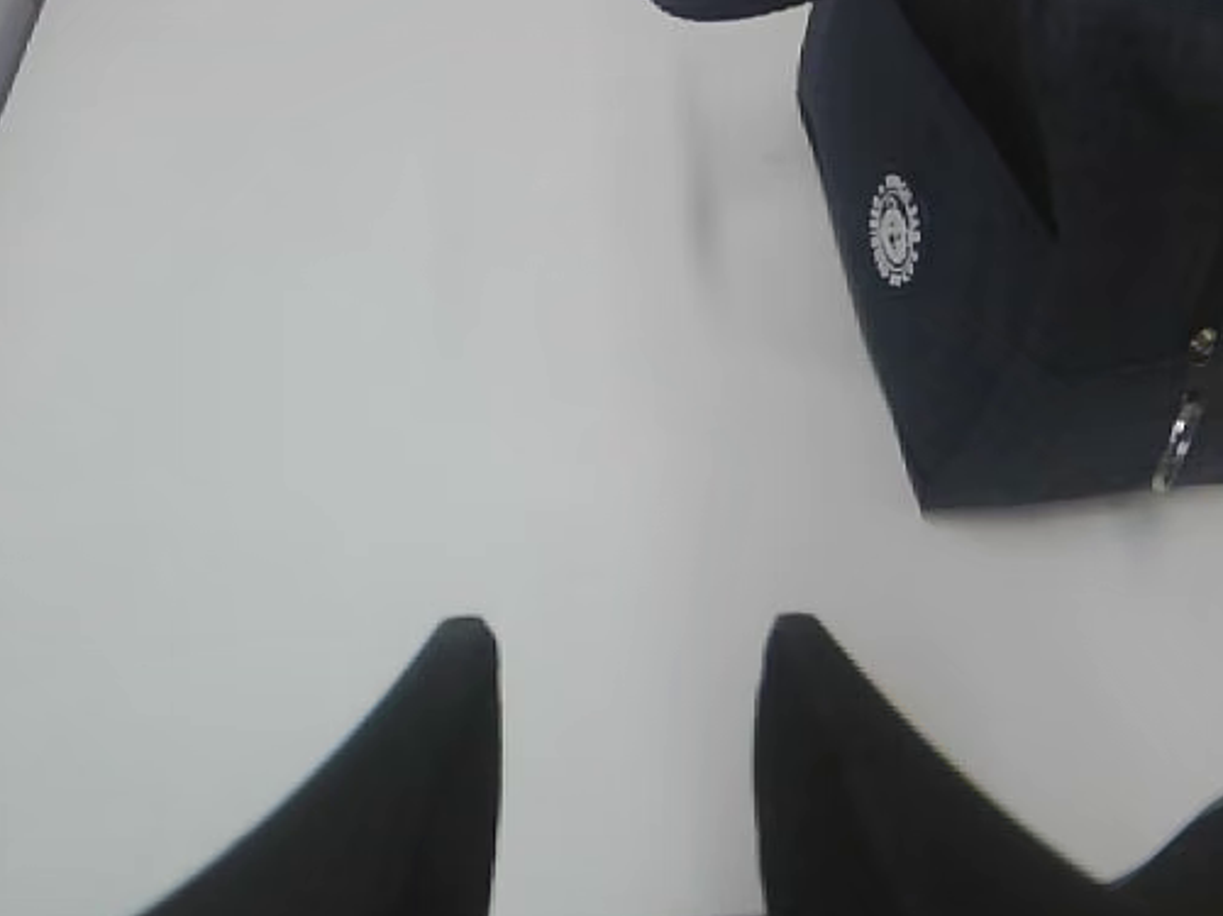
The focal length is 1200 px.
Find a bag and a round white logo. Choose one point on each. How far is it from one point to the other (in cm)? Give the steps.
Bag: pixel (1094, 64), depth ~ 27.0 cm
Round white logo: pixel (892, 216), depth ~ 38.4 cm
Offset in the image plane ~ 2.5 cm
Depth offset = 38.4 - 27.0 = 11.4 cm
Distance = sqrt(offset in the image plane**2 + depth offset**2) = sqrt(2.5**2 + 11.4**2) = 11.7 cm
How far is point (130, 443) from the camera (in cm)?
45.8
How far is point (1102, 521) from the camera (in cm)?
38.4
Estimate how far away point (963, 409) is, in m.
0.36
